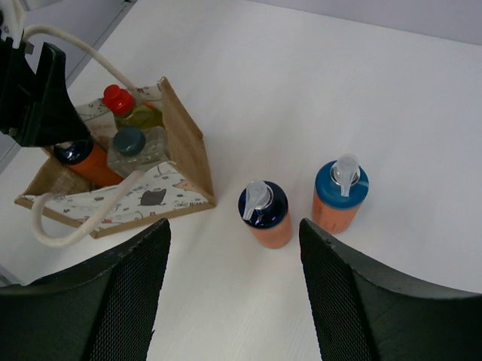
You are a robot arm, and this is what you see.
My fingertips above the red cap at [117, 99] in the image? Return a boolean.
False.
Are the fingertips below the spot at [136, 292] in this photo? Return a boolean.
False.
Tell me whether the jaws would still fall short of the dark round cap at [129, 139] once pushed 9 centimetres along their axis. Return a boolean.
true
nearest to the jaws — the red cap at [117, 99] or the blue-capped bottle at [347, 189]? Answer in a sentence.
Considering the red cap at [117, 99] and the blue-capped bottle at [347, 189], the one nearest the gripper tips turns out to be the blue-capped bottle.
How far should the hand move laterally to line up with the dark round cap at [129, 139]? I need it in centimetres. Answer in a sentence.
The side offset from the fingertips to the dark round cap at [129, 139] works out to 12.2 centimetres to the left.
